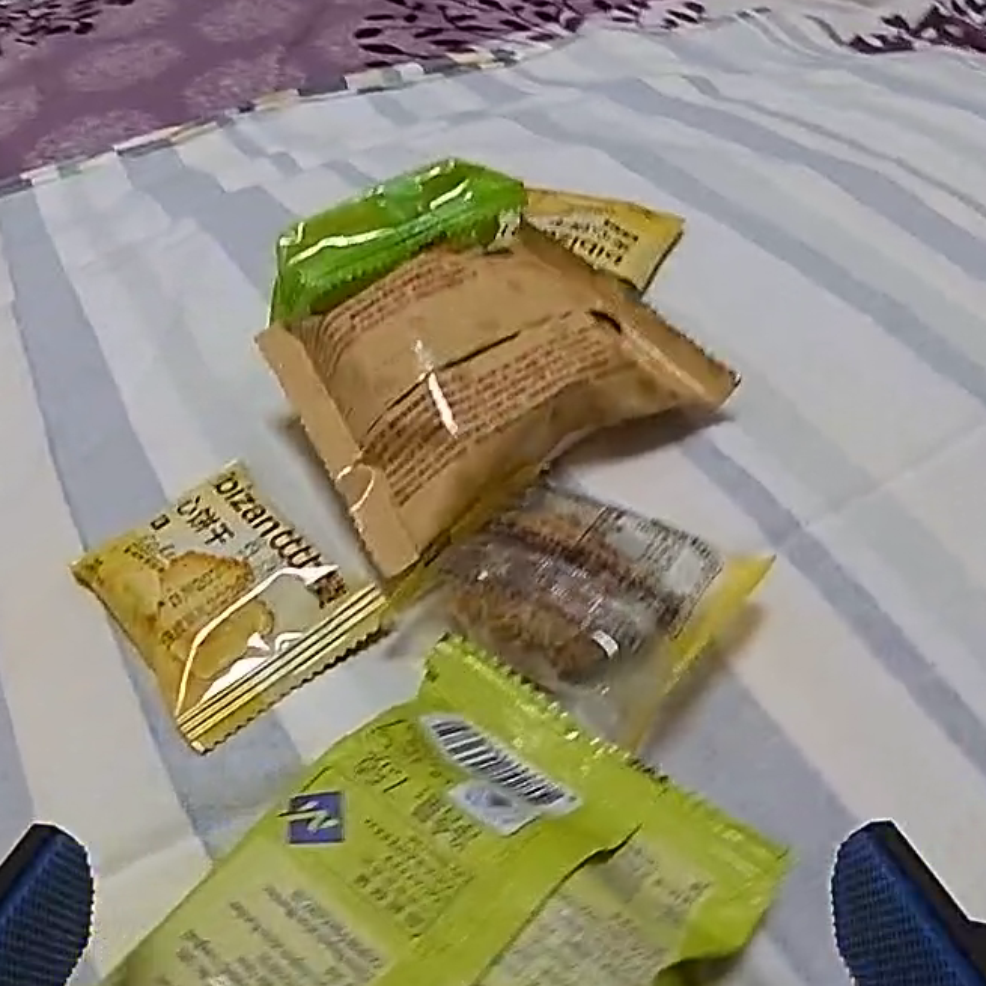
1. If you stood in front of the camera looking at it, would the green snack packet @ (342, 252) be on your right?
yes
2. In pixel coordinates where y counts downward from the top row, which of the green snack packet @ (342, 252) or the yellow snack packet @ (217, 590) has the smaller y value?
the green snack packet
3. Of the two upright gridlines in a rule-of-thirds overlay, which one, left or right, is more distant from the yellow snack packet @ (217, 590)?
right
